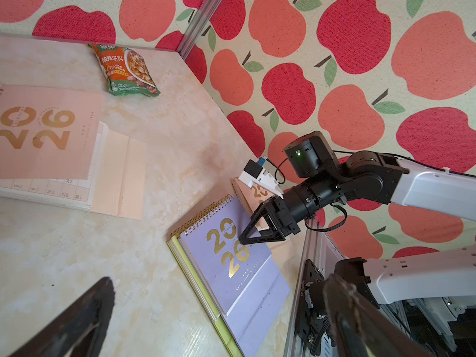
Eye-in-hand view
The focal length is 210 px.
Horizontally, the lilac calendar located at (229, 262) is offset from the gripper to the right.
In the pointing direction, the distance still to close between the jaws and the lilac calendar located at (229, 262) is 19.1 cm.
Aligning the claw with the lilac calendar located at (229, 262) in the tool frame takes 2.3 cm right and 21.3 cm down.
